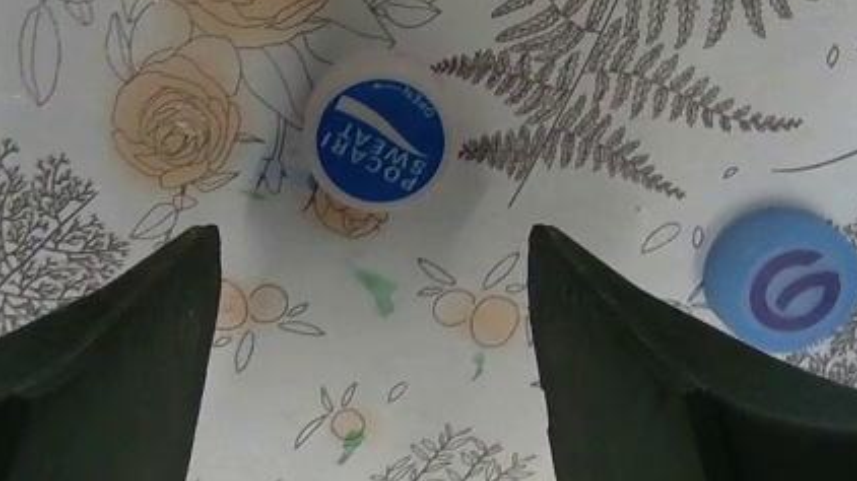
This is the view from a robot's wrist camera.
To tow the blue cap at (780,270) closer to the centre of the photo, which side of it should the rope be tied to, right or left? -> Left.
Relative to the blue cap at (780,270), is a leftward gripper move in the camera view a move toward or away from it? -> Away from.
